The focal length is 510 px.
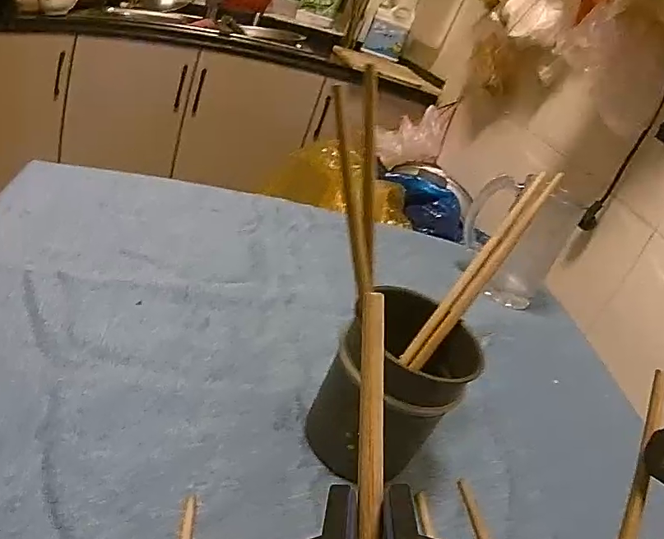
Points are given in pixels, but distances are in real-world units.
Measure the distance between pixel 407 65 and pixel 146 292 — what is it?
63.50 inches

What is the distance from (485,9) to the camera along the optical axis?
4.219 ft

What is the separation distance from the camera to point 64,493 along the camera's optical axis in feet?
0.751

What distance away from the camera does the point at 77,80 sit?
4.170 feet

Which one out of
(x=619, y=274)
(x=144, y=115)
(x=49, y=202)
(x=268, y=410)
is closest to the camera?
(x=268, y=410)

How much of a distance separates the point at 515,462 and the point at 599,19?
26.55 inches

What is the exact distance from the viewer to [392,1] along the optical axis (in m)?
1.716

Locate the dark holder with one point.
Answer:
(393, 389)

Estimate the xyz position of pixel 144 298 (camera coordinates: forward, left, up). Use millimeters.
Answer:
(387, 150, -19)

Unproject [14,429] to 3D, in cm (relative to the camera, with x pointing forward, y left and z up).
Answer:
(25.0, 19.3, -8.4)

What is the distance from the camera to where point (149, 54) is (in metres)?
1.283

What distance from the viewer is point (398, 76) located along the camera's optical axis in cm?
145.7

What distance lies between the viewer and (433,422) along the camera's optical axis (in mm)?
286

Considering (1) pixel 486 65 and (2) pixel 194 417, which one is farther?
(1) pixel 486 65

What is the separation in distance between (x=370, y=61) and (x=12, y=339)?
4.862ft

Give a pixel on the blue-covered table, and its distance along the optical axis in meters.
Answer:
[46, 398], 0.277 meters

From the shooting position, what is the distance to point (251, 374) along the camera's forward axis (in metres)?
0.356

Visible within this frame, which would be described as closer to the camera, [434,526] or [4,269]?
[434,526]

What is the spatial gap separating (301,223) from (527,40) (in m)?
0.714
